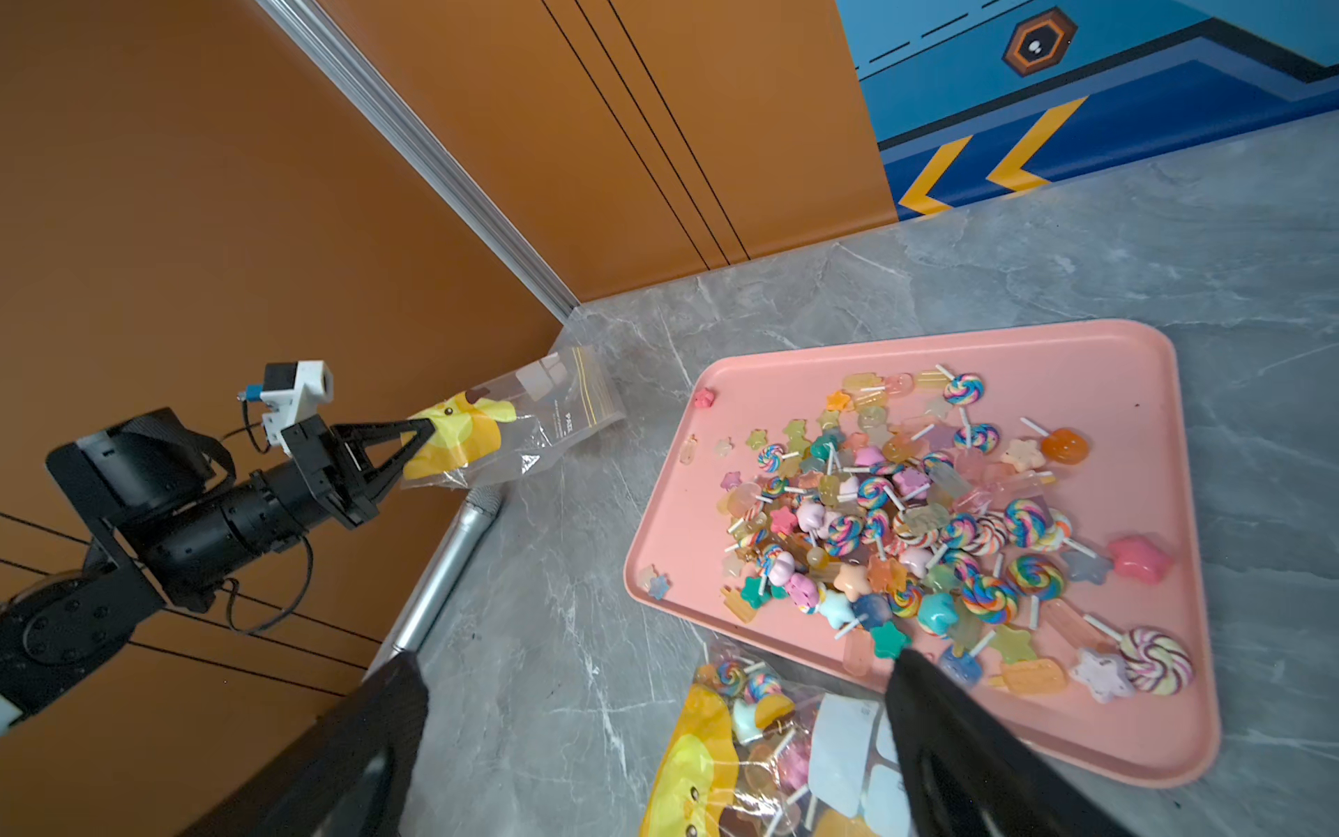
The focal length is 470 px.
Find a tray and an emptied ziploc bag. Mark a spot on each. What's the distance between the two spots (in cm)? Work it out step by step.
Tray: at (1090, 376), depth: about 32.9 cm
Emptied ziploc bag: at (509, 425), depth: about 48.5 cm
Offset across the image: about 45.7 cm
Depth offset = 48.5 - 32.9 = 15.6 cm
Straight-line distance = sqrt(offset across the image^2 + depth offset^2) = sqrt(45.7^2 + 15.6^2) = 48.3 cm
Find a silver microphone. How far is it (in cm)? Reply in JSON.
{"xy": [476, 515], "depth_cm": 63.9}
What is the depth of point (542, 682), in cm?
46.2
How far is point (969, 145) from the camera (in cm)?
47.0
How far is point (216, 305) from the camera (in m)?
0.586
